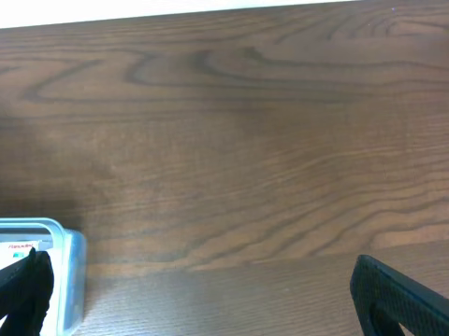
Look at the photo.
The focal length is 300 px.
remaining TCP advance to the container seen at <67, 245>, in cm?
~17.5 cm.
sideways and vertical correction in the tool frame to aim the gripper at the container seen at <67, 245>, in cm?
13.8 cm to the left, then 13.1 cm down.
